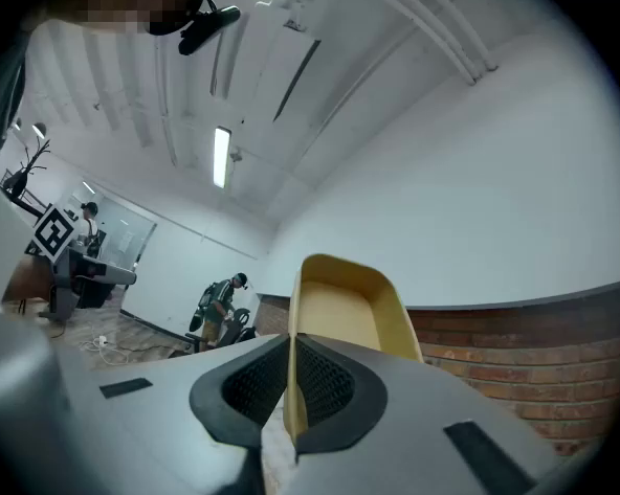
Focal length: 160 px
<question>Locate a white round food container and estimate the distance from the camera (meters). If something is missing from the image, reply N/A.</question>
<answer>N/A</answer>
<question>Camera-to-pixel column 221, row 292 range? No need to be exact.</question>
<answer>1.9 metres</answer>
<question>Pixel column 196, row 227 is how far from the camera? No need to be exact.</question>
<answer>2.8 metres</answer>
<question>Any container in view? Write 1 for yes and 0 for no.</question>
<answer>1</answer>
